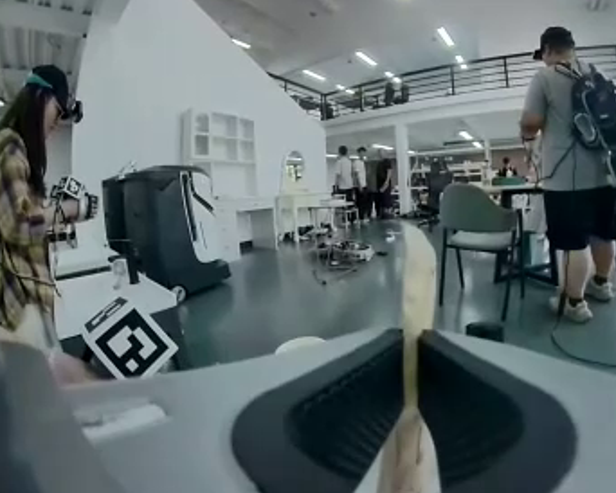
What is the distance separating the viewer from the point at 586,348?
801 millimetres

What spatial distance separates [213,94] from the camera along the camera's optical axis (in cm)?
351.5

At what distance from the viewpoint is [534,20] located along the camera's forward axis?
121.64 inches

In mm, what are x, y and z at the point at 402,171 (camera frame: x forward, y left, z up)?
(6038, -2188, 1774)

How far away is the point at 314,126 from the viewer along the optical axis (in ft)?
17.067

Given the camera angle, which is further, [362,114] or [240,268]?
[362,114]

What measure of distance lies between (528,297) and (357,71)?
8.791 m

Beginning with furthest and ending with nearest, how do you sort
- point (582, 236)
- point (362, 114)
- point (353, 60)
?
1. point (353, 60)
2. point (362, 114)
3. point (582, 236)

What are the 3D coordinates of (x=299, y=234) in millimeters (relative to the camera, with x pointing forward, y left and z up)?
(4837, 142, 197)

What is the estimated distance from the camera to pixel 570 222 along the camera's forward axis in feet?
3.088

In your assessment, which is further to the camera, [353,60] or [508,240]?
[353,60]

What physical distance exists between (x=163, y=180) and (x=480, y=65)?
6.465 meters

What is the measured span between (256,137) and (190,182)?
7.009ft

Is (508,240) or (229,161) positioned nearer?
(508,240)

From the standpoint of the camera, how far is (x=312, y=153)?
5.185 metres

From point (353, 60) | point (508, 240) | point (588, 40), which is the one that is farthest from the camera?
point (353, 60)

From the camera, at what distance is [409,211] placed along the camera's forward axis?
6.175 meters

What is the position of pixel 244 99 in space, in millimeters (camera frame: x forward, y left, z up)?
(3875, 1074, 2109)

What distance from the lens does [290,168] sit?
476.6 cm

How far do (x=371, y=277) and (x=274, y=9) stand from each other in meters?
7.812

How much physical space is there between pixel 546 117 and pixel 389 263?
80.68 inches

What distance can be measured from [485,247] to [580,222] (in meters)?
0.565

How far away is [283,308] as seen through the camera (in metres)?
2.045
